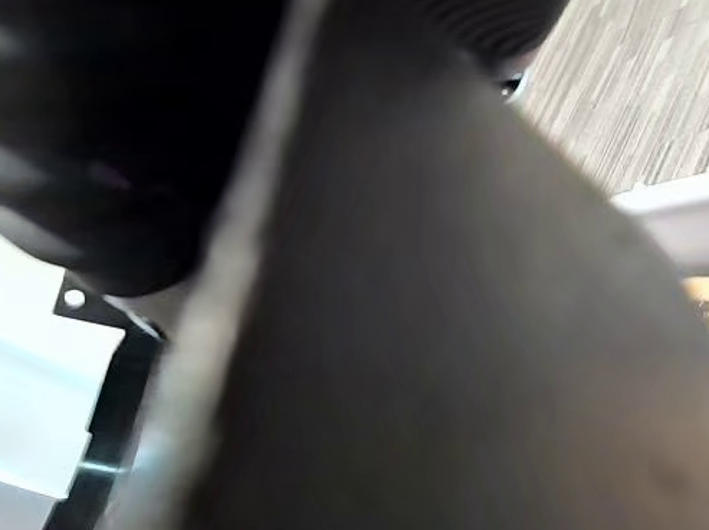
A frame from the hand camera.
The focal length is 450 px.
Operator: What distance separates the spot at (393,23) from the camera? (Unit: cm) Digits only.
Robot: 6.6
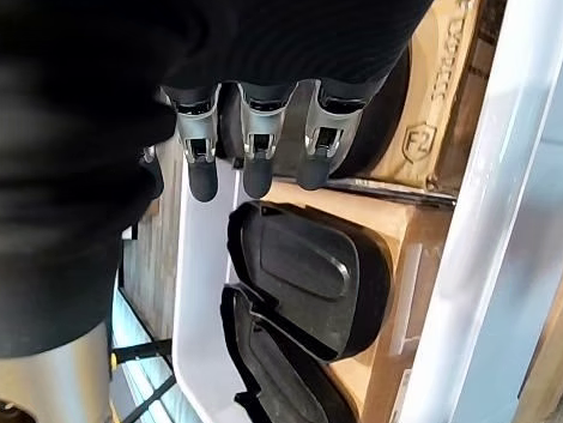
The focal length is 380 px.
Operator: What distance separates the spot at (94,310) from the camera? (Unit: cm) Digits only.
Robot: 6.3
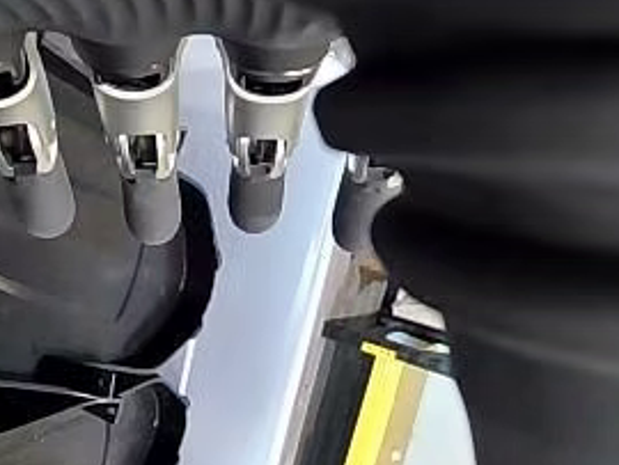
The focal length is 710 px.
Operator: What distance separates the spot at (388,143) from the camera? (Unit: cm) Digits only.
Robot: 6.5
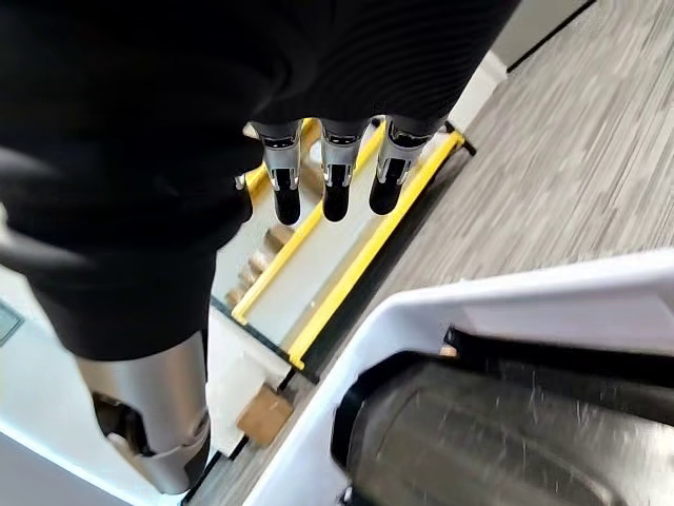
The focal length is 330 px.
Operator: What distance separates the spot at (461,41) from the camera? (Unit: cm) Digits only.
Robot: 6.3
